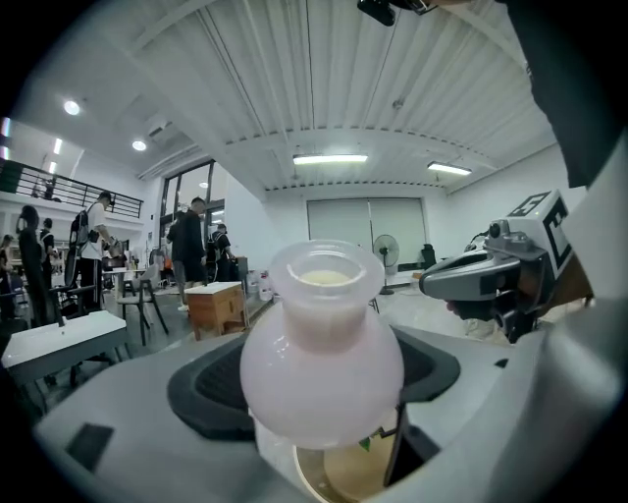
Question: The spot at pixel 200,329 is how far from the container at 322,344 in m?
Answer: 1.94 m

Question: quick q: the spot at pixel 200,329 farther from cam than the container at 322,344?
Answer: yes

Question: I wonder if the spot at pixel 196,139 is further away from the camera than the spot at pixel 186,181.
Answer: no

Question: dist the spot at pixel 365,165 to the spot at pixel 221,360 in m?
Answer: 3.49 m

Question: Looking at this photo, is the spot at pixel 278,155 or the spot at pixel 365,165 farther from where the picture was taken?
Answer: the spot at pixel 365,165

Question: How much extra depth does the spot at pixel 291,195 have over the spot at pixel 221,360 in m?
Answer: 3.70 m

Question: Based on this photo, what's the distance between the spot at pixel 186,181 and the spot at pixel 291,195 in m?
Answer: 4.54 m

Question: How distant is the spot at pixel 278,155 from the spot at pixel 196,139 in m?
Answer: 1.36 m

